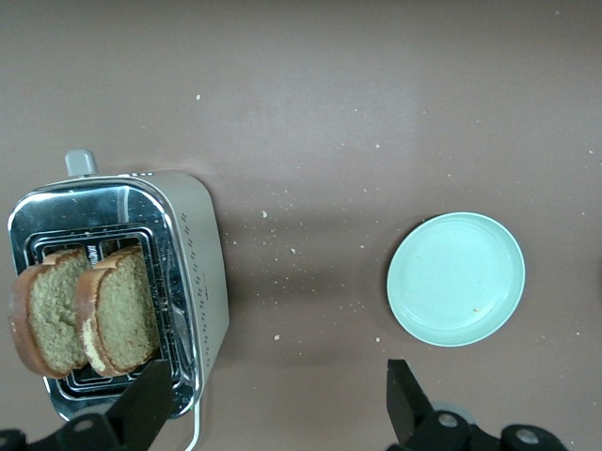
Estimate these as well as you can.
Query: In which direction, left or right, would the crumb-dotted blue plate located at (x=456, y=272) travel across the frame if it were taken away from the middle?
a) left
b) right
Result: b
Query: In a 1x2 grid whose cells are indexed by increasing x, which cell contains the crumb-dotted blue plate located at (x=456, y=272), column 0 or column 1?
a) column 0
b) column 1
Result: b
